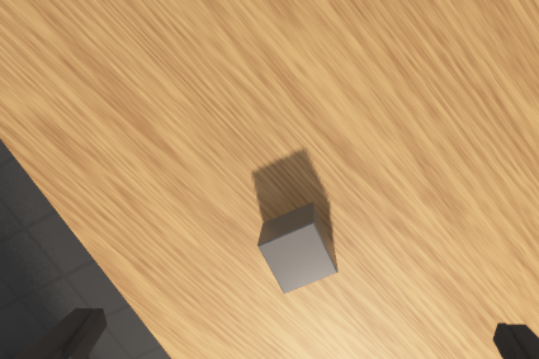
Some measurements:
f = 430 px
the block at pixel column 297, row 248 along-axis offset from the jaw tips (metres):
0.084
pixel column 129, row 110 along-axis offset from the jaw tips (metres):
0.118
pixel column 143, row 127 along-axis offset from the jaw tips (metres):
0.118
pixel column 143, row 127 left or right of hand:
left
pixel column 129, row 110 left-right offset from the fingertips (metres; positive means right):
-0.088
